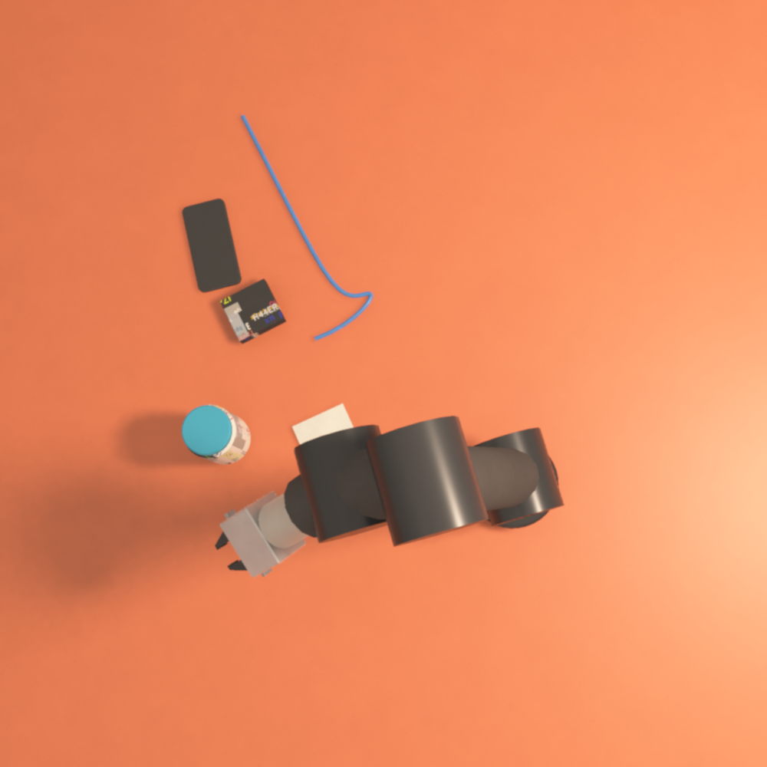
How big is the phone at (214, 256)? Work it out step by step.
True size: about 14.2 cm
Edges: (202, 202), (221, 288)
Apparent size = sqrt((221 - 202)^2 + (288 - 202)^2) = 88 px
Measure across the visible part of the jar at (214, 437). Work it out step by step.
True size: about 7.3 cm
Edges: (204, 458), (227, 411)
Apparent size = sqrt((227 - 204)^2 + (458 - 411)^2) = 52 px
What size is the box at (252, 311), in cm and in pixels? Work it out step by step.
True size: about 7.7 cm
Edges: (230, 322), (275, 300)
Apparent size = sqrt((275 - 230)^2 + (322 - 300)^2) = 50 px
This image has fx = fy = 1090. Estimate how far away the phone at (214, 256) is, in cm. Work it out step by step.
Distance from the camera = focal length * true size / apparent size = 1090 * 14.2 / 88 = 175.9 cm
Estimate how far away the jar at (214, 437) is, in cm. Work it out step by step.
Distance from the camera = focal length * true size / apparent size = 1090 * 7.3 / 52 = 153.0 cm
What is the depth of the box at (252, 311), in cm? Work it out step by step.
Distance from the camera = focal length * true size / apparent size = 1090 * 7.7 / 50 = 167.9 cm
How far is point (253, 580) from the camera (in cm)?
162.4
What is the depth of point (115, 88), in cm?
176.5
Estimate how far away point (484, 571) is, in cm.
159.9
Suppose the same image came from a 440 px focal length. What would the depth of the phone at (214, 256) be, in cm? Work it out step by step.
Distance from the camera = focal length * true size / apparent size = 440 * 14.2 / 88 = 71.0 cm
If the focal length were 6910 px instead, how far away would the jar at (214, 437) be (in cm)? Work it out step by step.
Distance from the camera = focal length * true size / apparent size = 6910 * 7.3 / 52 = 970.1 cm
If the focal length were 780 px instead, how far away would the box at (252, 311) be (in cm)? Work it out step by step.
Distance from the camera = focal length * true size / apparent size = 780 * 7.7 / 50 = 120.1 cm
